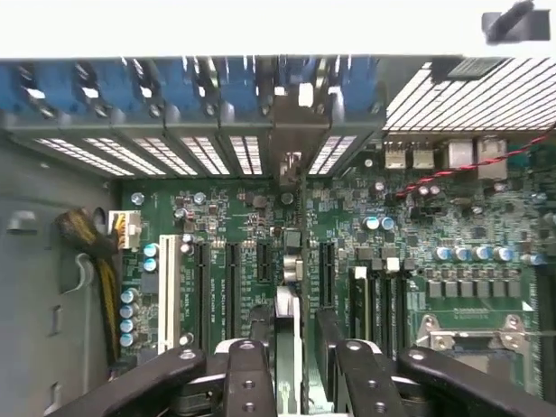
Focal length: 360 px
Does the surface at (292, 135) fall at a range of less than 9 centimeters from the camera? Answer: No
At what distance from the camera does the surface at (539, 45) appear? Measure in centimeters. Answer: The surface at (539, 45) sits about 9.5 centimeters away.
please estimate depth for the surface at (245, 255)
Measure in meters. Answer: Depth: 0.235 meters.
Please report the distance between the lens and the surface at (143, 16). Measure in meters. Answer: About 0.090 meters from the camera.
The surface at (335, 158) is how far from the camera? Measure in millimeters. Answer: It's about 188 millimeters away.
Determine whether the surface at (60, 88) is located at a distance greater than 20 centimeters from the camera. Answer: No
